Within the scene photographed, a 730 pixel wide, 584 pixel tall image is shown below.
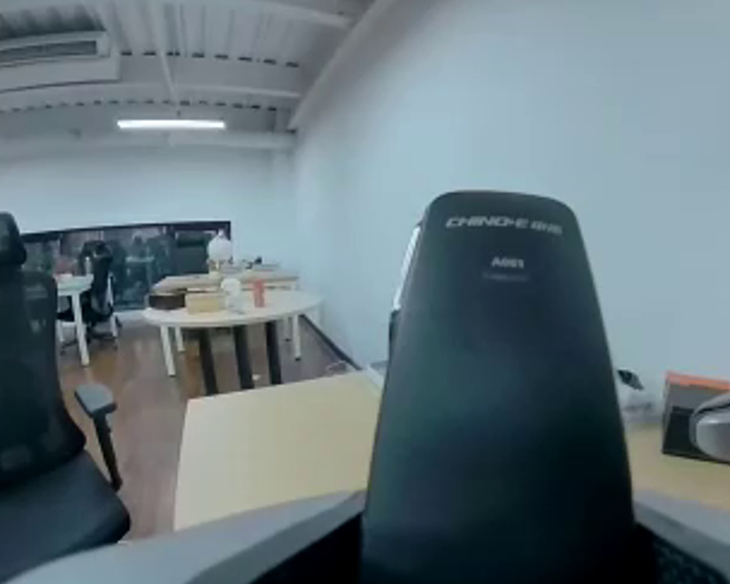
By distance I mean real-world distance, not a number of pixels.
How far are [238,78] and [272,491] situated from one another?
4312 mm

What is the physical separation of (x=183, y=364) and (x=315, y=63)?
10.154 ft

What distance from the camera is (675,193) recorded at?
607 millimetres

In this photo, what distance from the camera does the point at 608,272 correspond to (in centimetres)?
79.8

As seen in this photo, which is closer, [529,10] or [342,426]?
[342,426]

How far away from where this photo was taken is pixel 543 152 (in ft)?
3.28

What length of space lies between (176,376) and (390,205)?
2275 millimetres

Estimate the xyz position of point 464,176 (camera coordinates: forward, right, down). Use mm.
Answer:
(1407, 382, -476)

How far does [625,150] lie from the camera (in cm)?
72.8

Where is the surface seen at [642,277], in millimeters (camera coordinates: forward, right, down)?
(701, 656, -48)

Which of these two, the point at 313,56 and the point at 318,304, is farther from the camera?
the point at 313,56

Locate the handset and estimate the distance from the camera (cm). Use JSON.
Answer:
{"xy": [632, 383], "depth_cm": 63.9}

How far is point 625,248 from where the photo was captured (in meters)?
0.74

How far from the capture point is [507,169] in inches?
45.75

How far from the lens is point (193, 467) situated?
1.878 ft

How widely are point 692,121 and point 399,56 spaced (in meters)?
1.79

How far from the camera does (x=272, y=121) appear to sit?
5.27m

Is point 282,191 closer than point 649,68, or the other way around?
point 649,68
